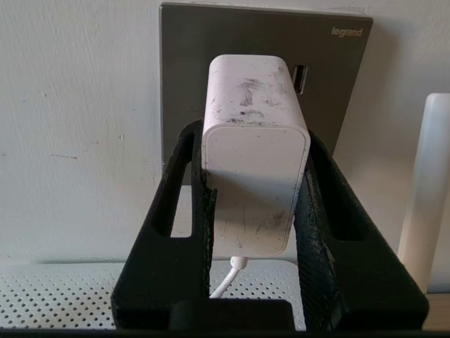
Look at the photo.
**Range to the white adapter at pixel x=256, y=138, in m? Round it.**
0.10 meters

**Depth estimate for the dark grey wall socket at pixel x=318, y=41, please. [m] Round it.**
0.14 meters

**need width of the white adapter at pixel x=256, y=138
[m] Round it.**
0.03 meters

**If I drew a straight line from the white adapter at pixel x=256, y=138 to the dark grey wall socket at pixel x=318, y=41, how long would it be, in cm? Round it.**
7 centimeters

